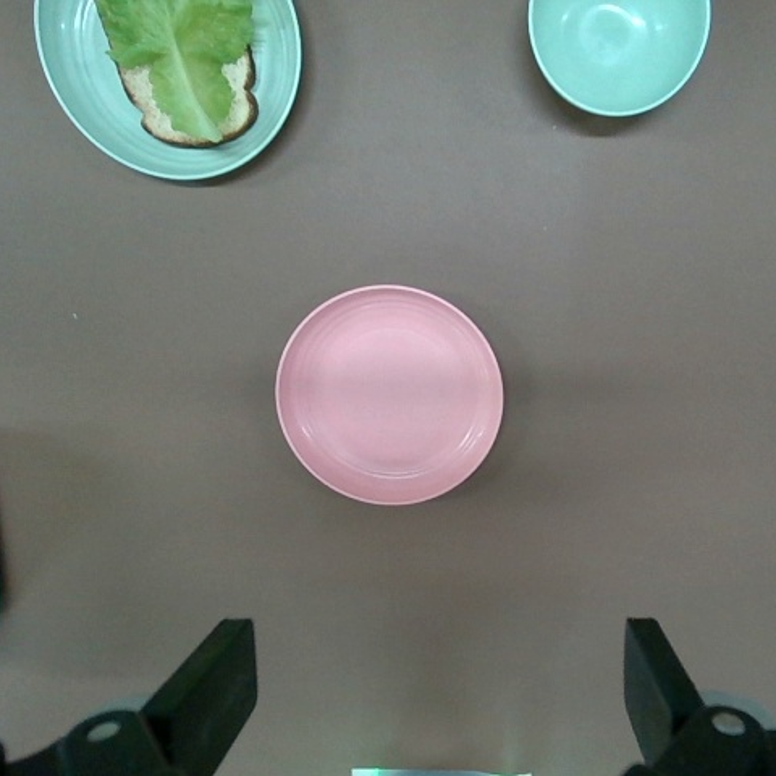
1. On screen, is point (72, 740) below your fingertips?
Yes.
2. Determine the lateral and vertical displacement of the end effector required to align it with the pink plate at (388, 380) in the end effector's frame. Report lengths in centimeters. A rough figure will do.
Move 7 centimeters left and 4 centimeters up.
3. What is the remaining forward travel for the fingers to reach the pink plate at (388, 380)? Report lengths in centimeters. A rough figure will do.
41 centimeters more.
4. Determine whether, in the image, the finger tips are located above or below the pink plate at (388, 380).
In the image, the finger tips are below the pink plate at (388, 380).
